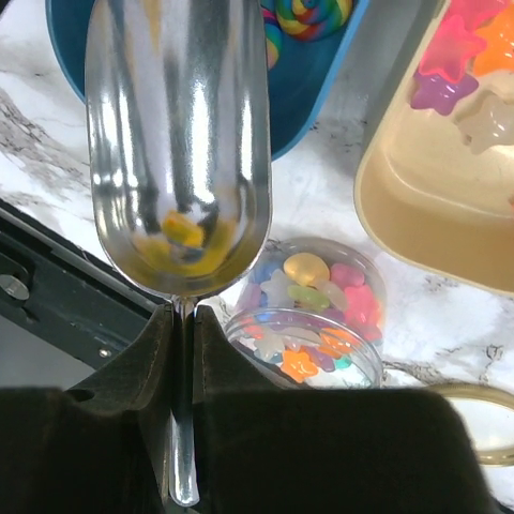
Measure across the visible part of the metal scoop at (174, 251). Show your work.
Real span ≈ 5.1 cm
Opposite edges: (107, 254), (261, 248)
Span in pixels = √((261 − 107)² + (254 − 248)²) = 154 px
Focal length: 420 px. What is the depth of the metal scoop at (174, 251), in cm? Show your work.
Depth = focal length × real span ÷ span in pixels = 420 × 5.1 ÷ 154 = 13.9 cm
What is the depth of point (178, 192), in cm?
13.3
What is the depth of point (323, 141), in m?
0.190
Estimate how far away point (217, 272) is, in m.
0.137
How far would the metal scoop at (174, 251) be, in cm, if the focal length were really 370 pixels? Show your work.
Depth = focal length × real span ÷ span in pixels = 370 × 5.1 ÷ 154 = 12.3 cm
